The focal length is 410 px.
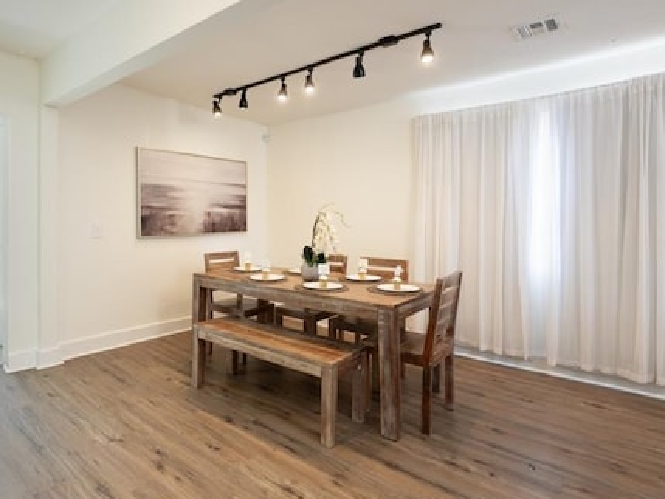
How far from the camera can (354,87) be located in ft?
12.7

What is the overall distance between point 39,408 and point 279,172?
145 inches

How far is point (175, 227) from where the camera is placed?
4.27 meters

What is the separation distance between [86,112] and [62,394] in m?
2.40

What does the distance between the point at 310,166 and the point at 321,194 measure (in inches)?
15.3

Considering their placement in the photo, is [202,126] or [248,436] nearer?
[248,436]

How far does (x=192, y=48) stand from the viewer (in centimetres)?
286

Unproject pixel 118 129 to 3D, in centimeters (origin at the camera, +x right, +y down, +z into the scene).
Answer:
(-209, -117, 367)

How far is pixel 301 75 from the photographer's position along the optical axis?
3505 mm

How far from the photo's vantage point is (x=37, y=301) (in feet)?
10.4

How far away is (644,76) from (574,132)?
531mm

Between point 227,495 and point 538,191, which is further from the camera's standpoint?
point 538,191

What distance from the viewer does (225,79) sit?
3563 mm

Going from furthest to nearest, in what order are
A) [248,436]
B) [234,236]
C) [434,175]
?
1. [234,236]
2. [434,175]
3. [248,436]

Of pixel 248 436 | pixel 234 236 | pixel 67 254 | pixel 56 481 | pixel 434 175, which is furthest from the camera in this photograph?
pixel 234 236

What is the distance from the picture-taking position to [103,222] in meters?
3.64

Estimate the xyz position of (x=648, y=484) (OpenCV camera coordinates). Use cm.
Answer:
(149, 112, 233)

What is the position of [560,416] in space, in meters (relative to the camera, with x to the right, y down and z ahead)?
(1.43, 1.05, 3.00)

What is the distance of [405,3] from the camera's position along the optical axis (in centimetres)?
237

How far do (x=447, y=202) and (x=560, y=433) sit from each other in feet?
6.65

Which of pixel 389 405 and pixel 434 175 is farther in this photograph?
pixel 434 175

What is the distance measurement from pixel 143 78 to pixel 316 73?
1.58 m

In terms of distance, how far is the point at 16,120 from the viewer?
290 centimetres
